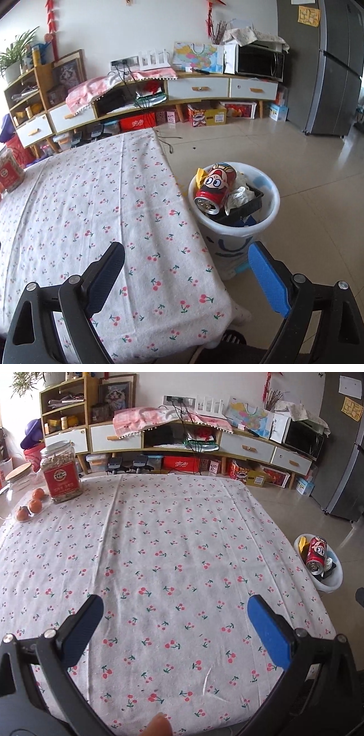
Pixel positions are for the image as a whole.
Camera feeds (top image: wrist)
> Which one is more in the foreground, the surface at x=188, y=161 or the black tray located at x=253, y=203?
the black tray located at x=253, y=203
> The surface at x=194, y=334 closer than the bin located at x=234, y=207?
yes
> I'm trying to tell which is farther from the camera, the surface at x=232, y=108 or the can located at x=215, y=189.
the surface at x=232, y=108
